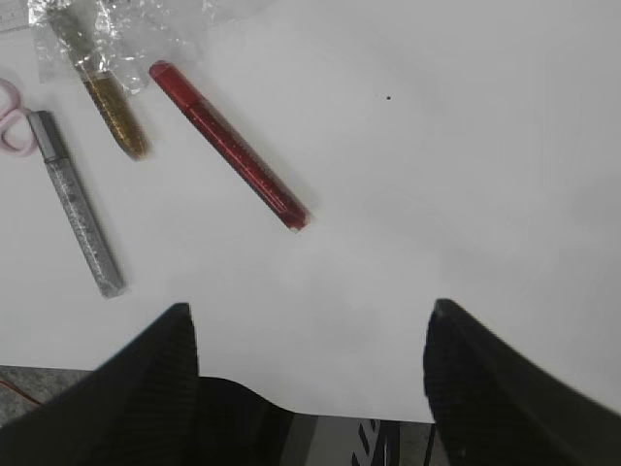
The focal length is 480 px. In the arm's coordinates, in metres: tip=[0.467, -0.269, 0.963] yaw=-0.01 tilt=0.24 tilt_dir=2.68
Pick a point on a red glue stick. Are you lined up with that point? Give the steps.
Red glue stick: at (228, 146)
Spot straight below the gripper: (365, 168)
Error right in the image ≈ -0.081 m
Error up in the image ≈ 0.011 m
Image right, in the arm's axes = (cos(yaw), sin(yaw)) = (cos(-0.01), sin(-0.01)) = (1.000, -0.010)
Image up, in the arm's axes = (-sin(yaw), cos(yaw)) = (0.010, 1.000)
Move = error right · image right + error up · image up = -0.081 · (1.000, -0.010) + 0.011 · (0.010, 1.000) = (-0.081, 0.012) m
Target = tip + move = (0.467, -0.269) + (-0.081, 0.012) = (0.386, -0.257) m
Distance to move = √((-0.081)² + 0.012²) = 0.082 m
Lined up (within 0.02 m)? 0.082 ≥ 0.02, so no
